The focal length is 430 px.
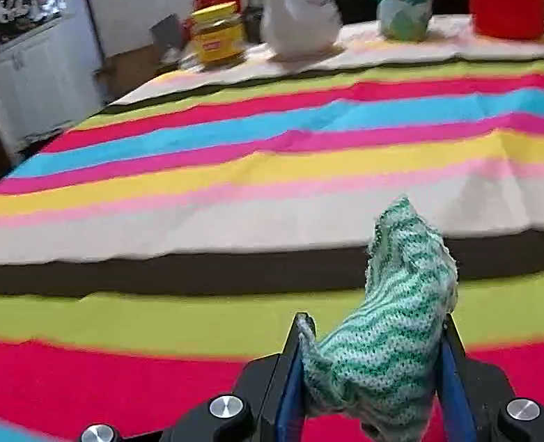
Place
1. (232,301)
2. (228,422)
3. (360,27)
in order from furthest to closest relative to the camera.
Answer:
1. (360,27)
2. (232,301)
3. (228,422)

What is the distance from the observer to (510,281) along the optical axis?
8.22 inches

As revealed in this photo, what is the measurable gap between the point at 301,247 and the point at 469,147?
0.174 meters

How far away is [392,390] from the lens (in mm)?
94

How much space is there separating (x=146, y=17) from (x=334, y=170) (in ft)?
12.907

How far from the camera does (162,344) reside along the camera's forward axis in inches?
9.32

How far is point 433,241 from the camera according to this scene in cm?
11.2

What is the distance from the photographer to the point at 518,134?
329 mm

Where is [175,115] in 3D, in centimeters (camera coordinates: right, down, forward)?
(-13.4, -13.9, 55.8)

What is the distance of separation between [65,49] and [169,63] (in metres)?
1.129

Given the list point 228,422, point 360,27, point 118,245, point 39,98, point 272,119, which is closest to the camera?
point 228,422

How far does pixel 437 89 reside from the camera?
45.1 cm

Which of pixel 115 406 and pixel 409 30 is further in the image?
pixel 409 30

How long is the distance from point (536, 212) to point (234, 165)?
262 mm

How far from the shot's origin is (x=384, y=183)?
1.038ft

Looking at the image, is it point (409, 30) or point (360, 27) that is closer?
point (409, 30)

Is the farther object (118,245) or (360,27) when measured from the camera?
(360,27)

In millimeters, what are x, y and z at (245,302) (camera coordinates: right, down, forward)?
(-16, 47, 250)

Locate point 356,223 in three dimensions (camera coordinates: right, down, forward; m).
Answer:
(0.057, 0.001, 0.285)

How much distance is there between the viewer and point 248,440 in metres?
0.076

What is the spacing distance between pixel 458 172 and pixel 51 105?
337.3 cm

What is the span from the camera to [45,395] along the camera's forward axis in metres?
0.221

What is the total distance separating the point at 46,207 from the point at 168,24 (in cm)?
369.0
